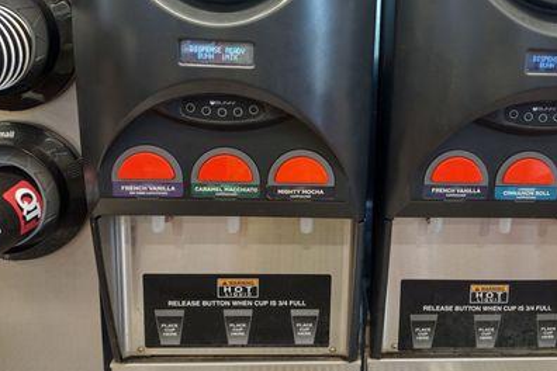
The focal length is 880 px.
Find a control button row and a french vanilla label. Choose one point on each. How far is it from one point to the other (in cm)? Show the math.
Control button row: pixel (217, 174), depth ≈ 90.6 cm
French vanilla label: pixel (148, 189), depth ≈ 90.4 cm
Gap in the image plane ≈ 7.2 cm
Depth gap = 90.6 − 90.4 = 0.2 cm
Total distance = √(gap in the image plane² + depth gap²) = √(7.2² + 0.2²) = 7.2 cm
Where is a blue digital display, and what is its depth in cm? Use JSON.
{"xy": [215, 54], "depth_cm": 86.4}
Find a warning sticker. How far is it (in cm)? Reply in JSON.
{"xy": [237, 311], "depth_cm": 102.5}
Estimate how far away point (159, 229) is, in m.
0.990
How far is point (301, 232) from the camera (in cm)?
100.7
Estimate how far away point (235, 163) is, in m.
0.904
